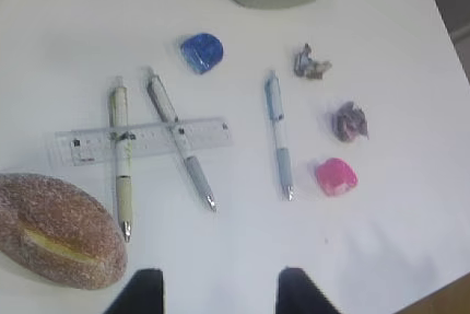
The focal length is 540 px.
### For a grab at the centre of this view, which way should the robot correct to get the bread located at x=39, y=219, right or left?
left

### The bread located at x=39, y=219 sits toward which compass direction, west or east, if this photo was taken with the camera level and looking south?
east

